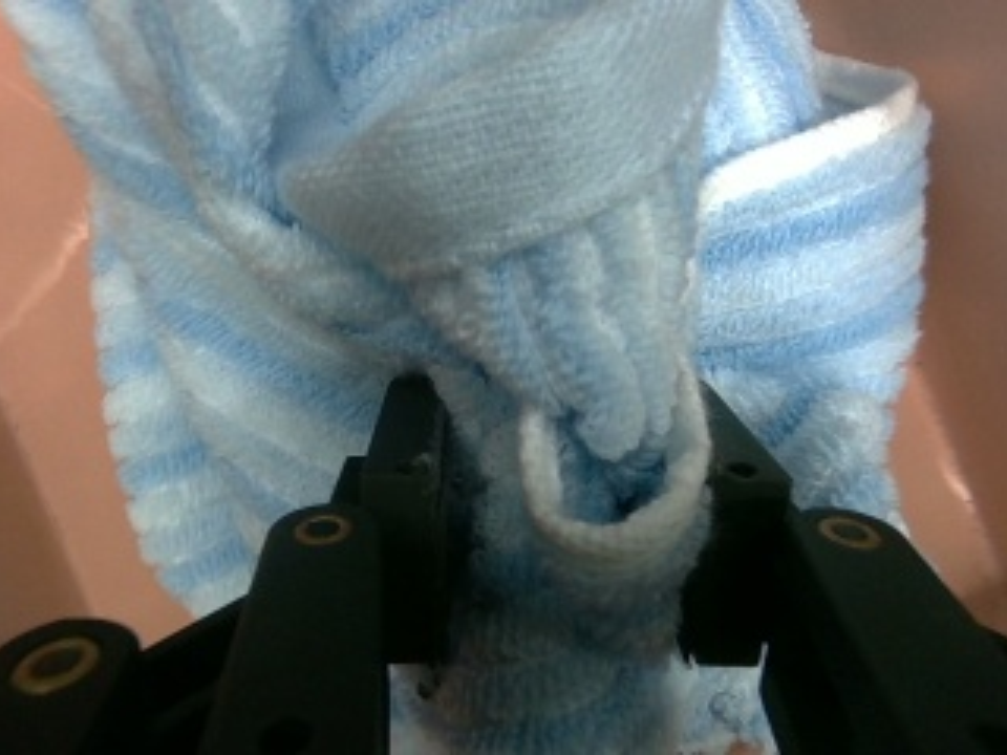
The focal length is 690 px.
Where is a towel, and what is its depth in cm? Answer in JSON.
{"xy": [590, 457], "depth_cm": 8.1}
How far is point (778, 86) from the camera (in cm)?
9.7
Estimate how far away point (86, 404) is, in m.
0.142
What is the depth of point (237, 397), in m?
0.101
